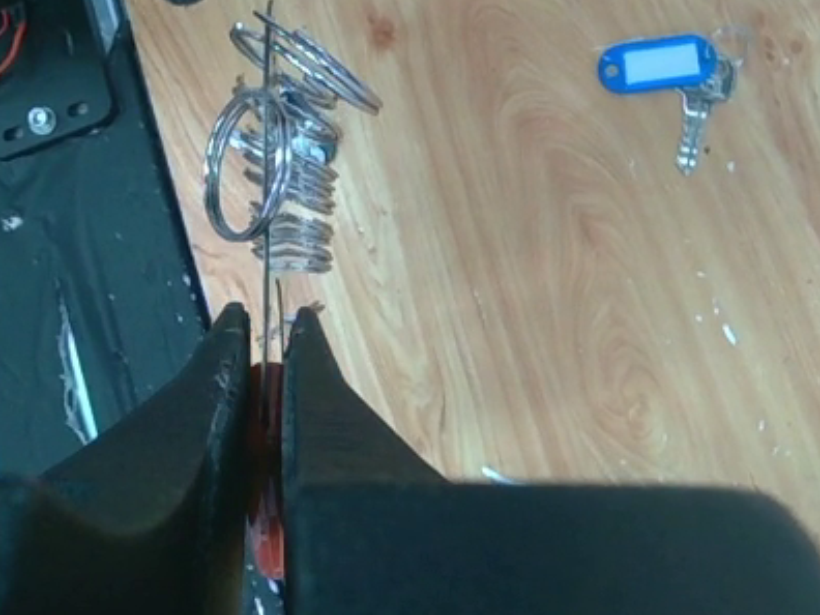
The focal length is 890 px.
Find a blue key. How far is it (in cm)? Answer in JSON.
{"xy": [667, 63], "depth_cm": 38.0}
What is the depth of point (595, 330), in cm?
37.6
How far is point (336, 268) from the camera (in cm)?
40.2
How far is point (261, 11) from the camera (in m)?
0.426
